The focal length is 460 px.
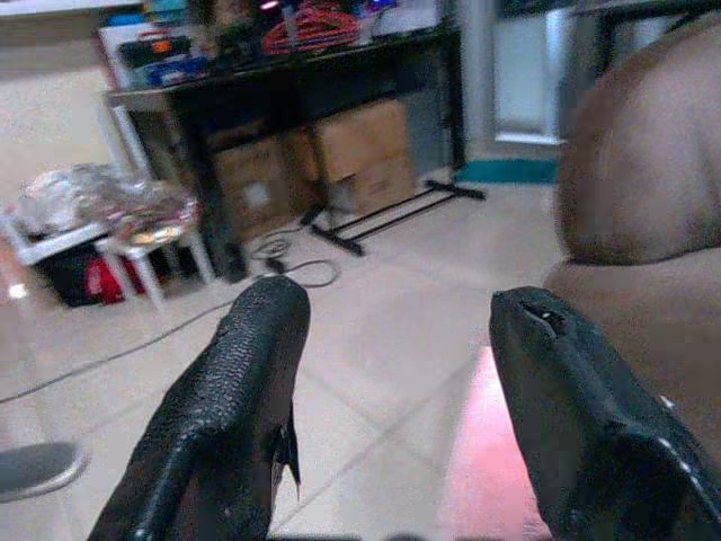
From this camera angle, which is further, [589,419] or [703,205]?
[703,205]

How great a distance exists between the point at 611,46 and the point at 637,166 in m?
0.56

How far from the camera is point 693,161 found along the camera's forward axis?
69.3 centimetres

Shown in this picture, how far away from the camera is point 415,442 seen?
961 mm

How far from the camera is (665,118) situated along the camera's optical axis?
678 millimetres

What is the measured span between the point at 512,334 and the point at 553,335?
11 millimetres

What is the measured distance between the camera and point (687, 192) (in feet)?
2.31

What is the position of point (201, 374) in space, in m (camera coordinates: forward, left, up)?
(0.066, 0.024, -0.015)

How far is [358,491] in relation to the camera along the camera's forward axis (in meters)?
0.89

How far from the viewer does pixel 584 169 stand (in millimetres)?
696

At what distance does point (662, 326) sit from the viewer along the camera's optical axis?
0.56 meters

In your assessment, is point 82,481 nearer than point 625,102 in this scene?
No

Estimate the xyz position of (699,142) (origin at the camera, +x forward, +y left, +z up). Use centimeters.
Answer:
(68.9, -49.6, 18.9)

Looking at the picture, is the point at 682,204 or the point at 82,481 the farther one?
the point at 82,481

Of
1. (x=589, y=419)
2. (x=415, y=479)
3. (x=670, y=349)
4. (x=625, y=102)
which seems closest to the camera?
(x=589, y=419)

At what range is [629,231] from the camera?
2.301 feet

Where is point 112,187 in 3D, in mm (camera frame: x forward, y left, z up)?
(1412, 788, 251)

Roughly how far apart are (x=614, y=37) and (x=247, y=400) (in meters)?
1.28

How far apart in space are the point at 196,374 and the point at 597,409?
0.06 m

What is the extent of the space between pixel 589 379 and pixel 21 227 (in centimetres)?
196.7

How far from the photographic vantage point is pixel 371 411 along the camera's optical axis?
1.05 meters

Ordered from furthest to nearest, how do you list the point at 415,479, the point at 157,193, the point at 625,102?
the point at 157,193 → the point at 415,479 → the point at 625,102

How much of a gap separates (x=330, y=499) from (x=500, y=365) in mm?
899
